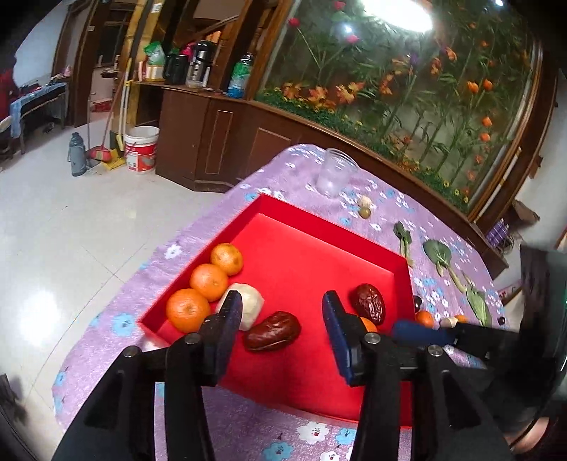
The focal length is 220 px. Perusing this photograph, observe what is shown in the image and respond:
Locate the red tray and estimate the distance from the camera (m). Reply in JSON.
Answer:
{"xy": [319, 248], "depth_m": 0.299}

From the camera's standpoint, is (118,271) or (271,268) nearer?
(271,268)

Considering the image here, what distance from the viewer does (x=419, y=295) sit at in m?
0.31

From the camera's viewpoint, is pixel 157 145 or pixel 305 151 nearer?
pixel 305 151

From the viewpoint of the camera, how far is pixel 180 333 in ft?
0.52

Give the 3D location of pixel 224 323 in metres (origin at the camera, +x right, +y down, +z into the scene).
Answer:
(-0.026, 0.038, 0.090)

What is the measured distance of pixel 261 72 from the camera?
1.09 metres

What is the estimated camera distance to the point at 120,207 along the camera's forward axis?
115.8cm

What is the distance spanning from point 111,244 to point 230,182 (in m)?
0.99

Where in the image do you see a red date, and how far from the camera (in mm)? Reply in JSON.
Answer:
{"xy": [273, 331], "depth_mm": 163}

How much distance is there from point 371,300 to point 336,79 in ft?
4.40

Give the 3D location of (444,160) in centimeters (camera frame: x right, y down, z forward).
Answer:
(111.9, -54.2, 112.8)

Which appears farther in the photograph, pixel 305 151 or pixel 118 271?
pixel 118 271

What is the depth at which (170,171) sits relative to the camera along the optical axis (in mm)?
1474

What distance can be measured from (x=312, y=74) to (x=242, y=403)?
1.50m

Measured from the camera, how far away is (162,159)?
1429mm

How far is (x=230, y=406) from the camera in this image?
0.13 metres

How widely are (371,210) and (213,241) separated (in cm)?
39.2

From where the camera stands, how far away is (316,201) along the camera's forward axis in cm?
40.6
